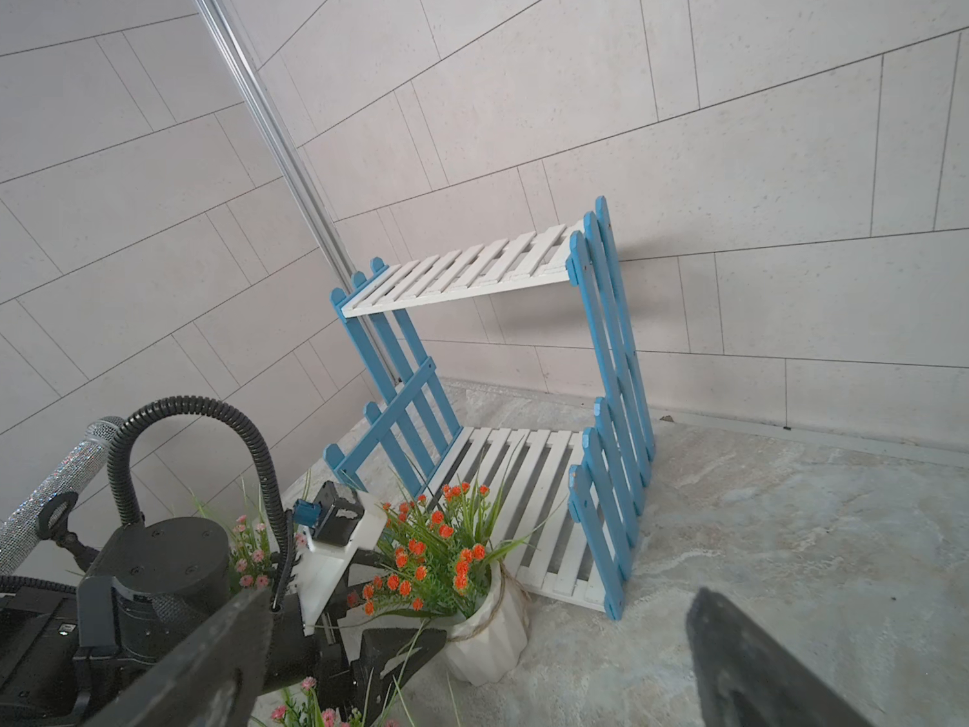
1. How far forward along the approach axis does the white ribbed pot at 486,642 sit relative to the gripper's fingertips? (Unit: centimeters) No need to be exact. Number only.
17
